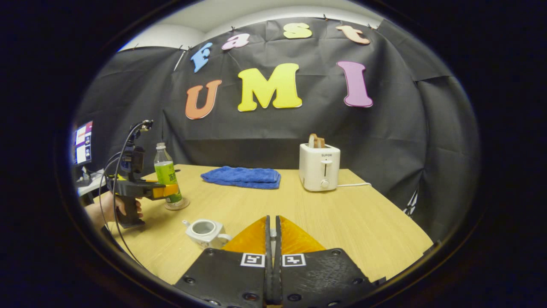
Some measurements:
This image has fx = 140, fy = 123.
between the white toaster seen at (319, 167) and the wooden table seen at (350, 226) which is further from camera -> That would be the white toaster.
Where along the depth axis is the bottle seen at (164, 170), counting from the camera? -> Approximately 279 mm.
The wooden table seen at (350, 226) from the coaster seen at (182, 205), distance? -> Around 472 mm.
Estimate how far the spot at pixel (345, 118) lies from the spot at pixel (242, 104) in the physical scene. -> Around 545 mm.
